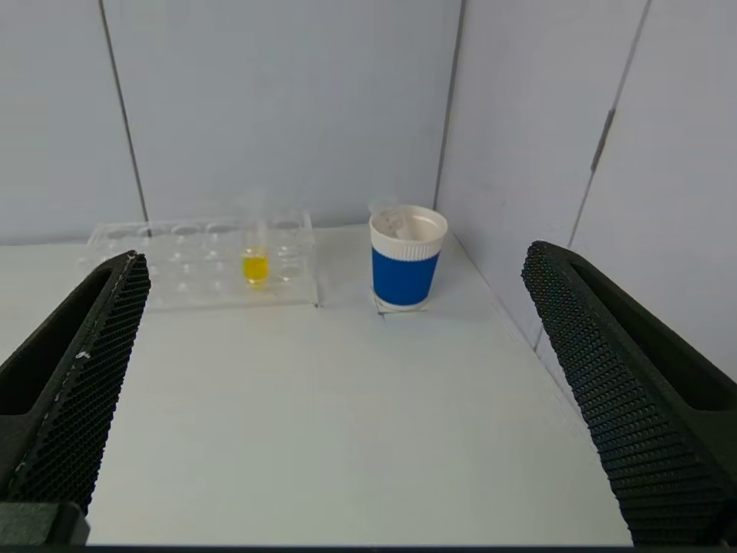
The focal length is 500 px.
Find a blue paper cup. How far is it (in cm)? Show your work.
Position in the image: (404, 258)
Endpoints: (408, 206), (408, 309)
Span in pixels = 309 - 206 = 103 px
Real span ≈ 10.8 cm
Distance from the camera = focal length × real span / span in pixels = 500 × 10.8 / 103 = 52.4 cm
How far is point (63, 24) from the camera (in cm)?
53.2
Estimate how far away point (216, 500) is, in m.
0.35
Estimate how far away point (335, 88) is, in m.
0.60
